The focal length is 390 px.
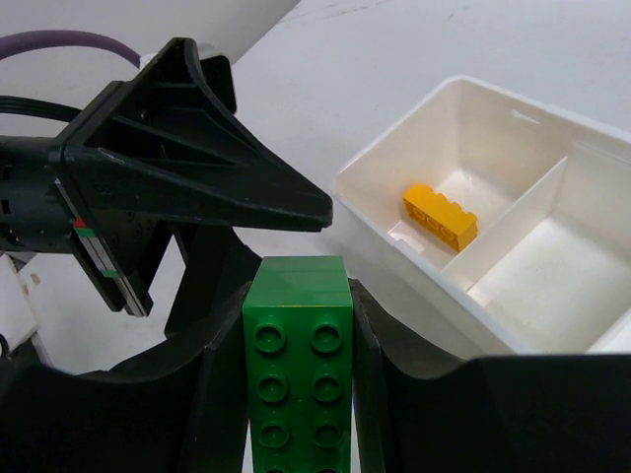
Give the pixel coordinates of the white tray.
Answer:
(385, 247)

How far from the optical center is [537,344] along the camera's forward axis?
0.265 m

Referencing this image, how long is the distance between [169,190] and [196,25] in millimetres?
647

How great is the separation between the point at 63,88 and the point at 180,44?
1.670 feet

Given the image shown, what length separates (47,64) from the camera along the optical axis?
1.755ft

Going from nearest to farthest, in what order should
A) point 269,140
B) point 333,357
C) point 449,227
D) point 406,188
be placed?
point 333,357 → point 449,227 → point 406,188 → point 269,140

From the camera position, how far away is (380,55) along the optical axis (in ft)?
1.670

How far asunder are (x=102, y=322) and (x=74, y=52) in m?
0.392

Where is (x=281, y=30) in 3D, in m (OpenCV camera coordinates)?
(-0.060, -0.350, 0.646)

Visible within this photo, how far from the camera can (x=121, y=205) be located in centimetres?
12.8

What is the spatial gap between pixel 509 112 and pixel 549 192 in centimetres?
6.5

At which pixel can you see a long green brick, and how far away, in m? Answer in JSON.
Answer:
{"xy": [298, 366], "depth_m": 0.112}

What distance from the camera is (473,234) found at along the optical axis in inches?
12.10

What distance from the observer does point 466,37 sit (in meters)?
0.466

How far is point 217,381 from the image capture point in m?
0.082

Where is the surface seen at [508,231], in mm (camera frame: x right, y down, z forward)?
(135, -6, 274)

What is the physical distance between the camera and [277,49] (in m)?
0.614

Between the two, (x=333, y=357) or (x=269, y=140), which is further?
(x=269, y=140)

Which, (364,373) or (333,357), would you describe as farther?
(333,357)
